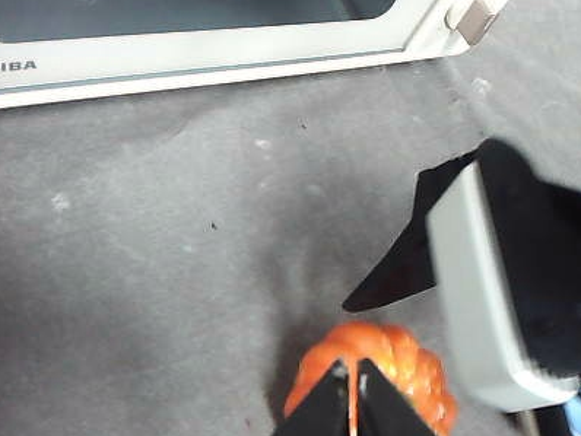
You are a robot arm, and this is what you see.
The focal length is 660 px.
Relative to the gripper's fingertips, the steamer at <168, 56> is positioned 101 millimetres left, 29 millimetres up and 260 millimetres forward.
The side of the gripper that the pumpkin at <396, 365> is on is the right.
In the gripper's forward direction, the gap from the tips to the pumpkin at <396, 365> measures 169 millimetres.
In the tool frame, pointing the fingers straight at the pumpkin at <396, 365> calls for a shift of 19 millimetres right and 105 millimetres down.
